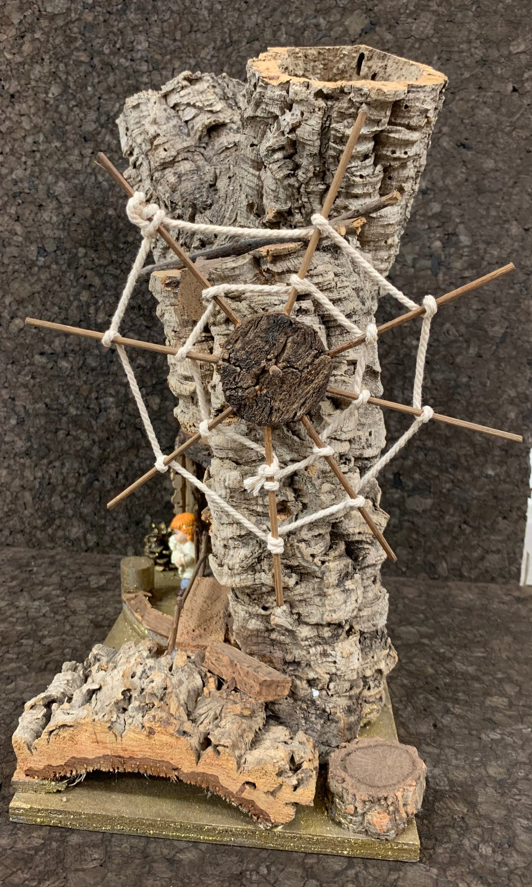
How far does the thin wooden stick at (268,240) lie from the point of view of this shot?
18.8 in from the camera.
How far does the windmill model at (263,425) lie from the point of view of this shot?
17.8 in from the camera.
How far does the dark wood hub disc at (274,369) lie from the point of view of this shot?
17.3 in from the camera.
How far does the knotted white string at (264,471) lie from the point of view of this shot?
18.1 in from the camera.
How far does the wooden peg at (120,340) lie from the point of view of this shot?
18.0 in from the camera.
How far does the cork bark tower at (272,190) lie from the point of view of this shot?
18.8 in from the camera.
